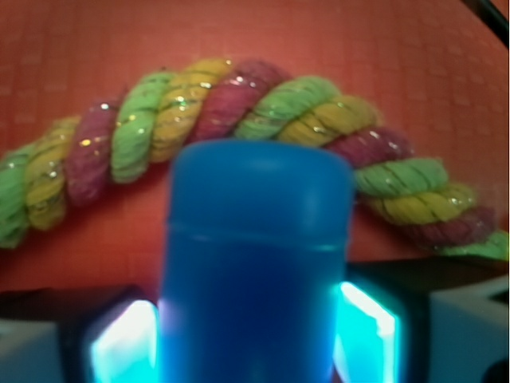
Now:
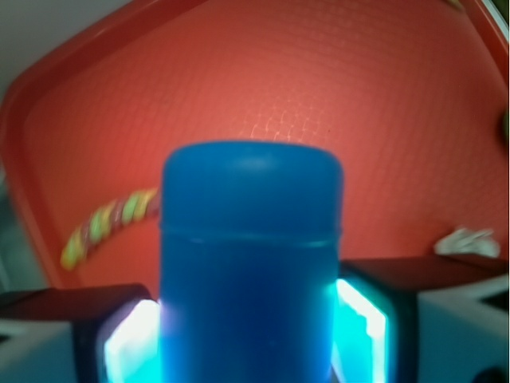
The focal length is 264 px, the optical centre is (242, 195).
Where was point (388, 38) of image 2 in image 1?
out of view
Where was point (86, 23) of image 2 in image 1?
out of view
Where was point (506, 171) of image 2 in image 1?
out of view
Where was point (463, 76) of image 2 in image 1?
out of view
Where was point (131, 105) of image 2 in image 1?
out of view
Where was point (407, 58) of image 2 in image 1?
out of view
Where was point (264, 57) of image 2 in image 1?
out of view
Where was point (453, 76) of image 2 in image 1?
out of view
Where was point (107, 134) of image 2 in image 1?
out of view
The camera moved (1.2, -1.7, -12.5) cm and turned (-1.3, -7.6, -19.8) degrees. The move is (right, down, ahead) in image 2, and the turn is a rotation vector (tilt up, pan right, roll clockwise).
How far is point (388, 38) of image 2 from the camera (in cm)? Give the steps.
In image 1: out of view, so can't triangulate
Depth ≈ 18.3 cm
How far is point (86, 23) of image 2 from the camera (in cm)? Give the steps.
In image 1: out of view, so can't triangulate
Depth ≈ 18.6 cm
